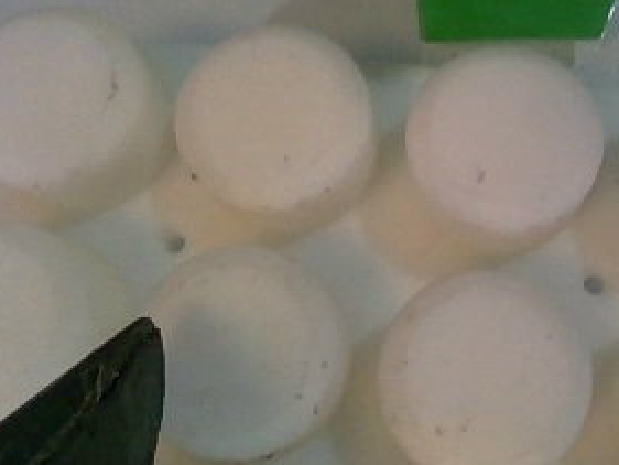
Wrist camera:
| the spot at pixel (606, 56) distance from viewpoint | 16 cm. |
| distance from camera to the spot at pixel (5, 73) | 14 cm. |
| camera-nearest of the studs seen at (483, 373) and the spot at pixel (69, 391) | The spot at pixel (69, 391). |
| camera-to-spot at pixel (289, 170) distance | 13 cm. |
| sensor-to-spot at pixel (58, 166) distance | 13 cm. |
